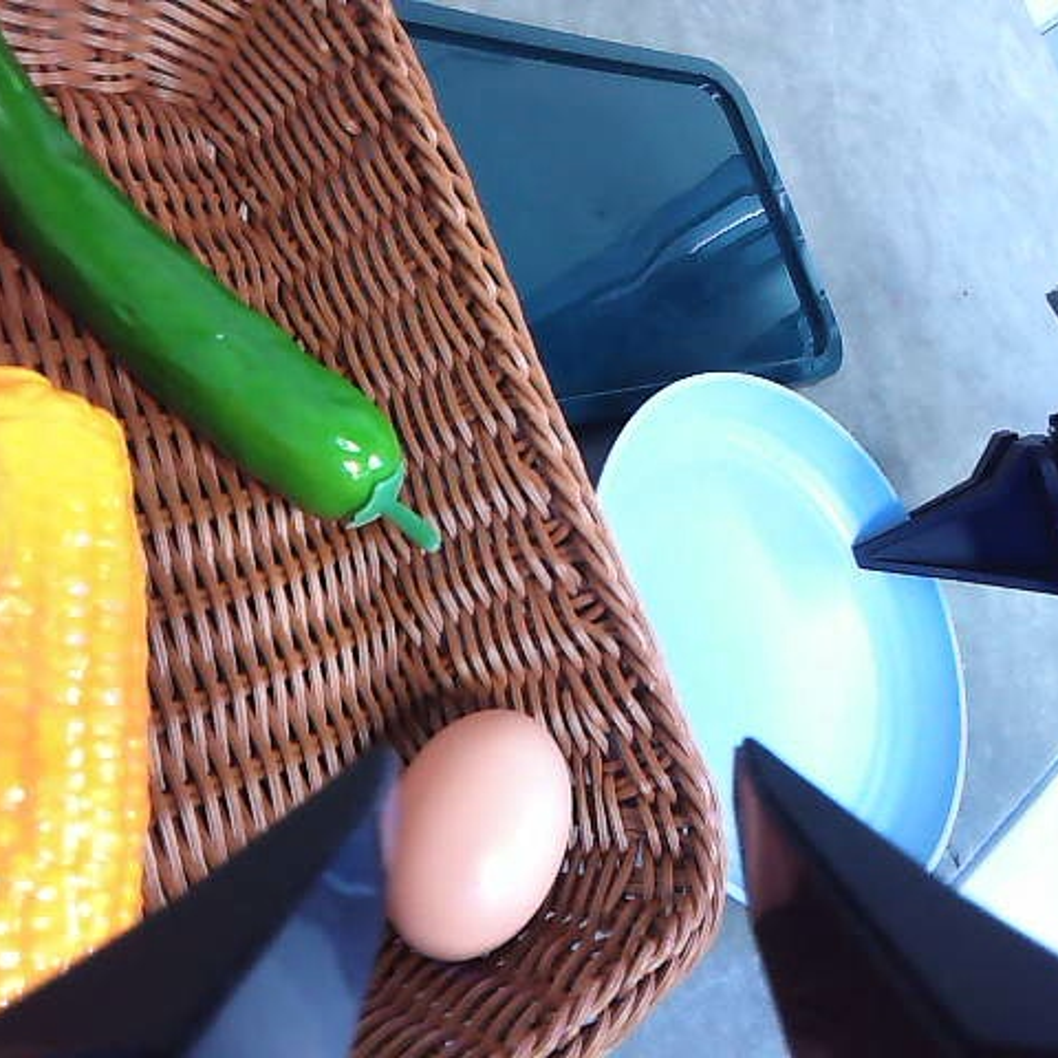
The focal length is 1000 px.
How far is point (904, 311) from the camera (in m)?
0.565
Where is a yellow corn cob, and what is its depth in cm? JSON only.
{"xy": [5, 704], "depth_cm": 16.8}
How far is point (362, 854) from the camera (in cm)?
10.6
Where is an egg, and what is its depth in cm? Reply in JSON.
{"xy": [479, 805], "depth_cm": 23.2}
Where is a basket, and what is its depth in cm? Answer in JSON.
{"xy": [274, 131], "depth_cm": 28.4}
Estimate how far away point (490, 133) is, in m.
0.376
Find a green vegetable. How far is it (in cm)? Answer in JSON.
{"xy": [221, 364], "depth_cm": 23.6}
